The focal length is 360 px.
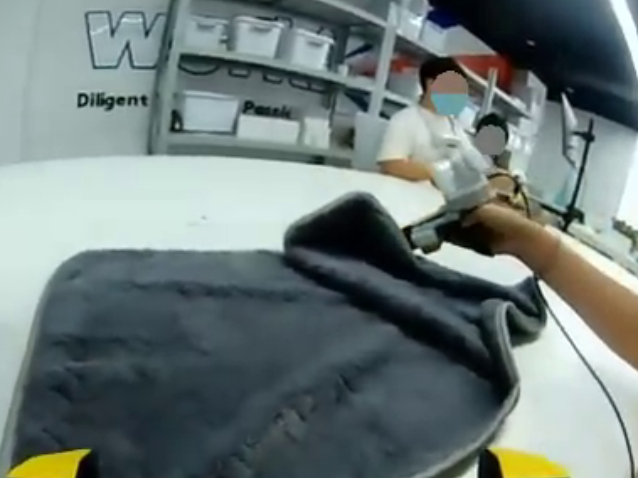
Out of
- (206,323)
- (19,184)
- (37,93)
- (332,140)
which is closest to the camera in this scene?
(206,323)

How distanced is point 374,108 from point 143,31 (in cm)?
181.4

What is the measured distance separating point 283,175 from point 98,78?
81.06 inches

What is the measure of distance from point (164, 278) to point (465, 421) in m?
0.29

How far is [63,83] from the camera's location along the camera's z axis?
185.7 cm

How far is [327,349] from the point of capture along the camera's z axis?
0.890 ft

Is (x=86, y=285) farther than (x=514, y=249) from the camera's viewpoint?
No

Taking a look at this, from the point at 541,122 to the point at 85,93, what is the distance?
5.85m

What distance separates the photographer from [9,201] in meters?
0.46

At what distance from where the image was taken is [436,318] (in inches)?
12.66

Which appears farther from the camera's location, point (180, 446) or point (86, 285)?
point (86, 285)

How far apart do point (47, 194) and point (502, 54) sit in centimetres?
556.0

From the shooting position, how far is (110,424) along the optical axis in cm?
15.3

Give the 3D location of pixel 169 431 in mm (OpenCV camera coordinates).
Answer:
(-82, 104, 162)

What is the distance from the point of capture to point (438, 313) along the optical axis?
1.086ft

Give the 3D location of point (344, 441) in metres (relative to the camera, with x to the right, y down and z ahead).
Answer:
(0.017, 0.119, 0.187)

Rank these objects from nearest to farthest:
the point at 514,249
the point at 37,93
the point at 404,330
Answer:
the point at 404,330 → the point at 514,249 → the point at 37,93

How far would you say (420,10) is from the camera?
8.516ft

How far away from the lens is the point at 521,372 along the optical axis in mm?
301

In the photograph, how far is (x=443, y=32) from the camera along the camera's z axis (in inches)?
111.54

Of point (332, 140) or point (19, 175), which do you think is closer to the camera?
point (19, 175)

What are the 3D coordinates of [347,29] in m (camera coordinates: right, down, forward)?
(0.304, -1.973, 2.920)

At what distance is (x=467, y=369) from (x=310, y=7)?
283.2cm
